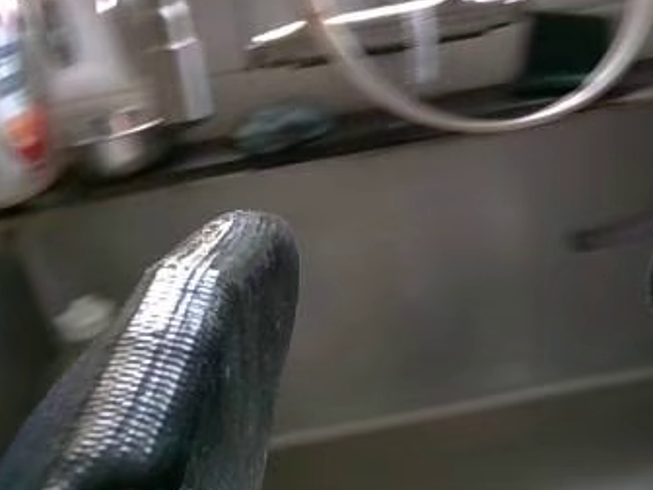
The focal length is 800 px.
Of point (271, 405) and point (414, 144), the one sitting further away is point (414, 144).
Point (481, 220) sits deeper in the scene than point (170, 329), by nineteen inches.
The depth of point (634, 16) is twenty inches.
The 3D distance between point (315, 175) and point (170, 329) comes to nineteen inches.
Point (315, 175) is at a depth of twenty-one inches.
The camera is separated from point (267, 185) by twenty-one inches.
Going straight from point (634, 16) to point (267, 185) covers eleven inches.
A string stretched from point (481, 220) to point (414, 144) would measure three inches.
